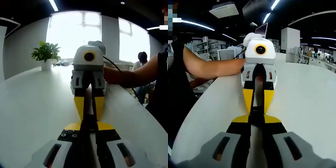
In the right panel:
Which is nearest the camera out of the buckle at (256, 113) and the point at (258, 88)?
Between the buckle at (256, 113) and the point at (258, 88), the lens is nearest to the buckle at (256, 113).

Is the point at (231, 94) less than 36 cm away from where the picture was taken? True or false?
true

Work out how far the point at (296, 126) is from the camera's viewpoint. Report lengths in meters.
The point at (296, 126) is at a depth of 0.100 m.

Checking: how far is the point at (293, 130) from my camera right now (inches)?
The point at (293, 130) has a depth from the camera of 3.7 in.

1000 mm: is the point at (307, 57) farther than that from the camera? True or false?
true

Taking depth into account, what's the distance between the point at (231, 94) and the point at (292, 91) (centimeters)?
From the point at (231, 94) to the point at (292, 91) it is 18.7 cm.

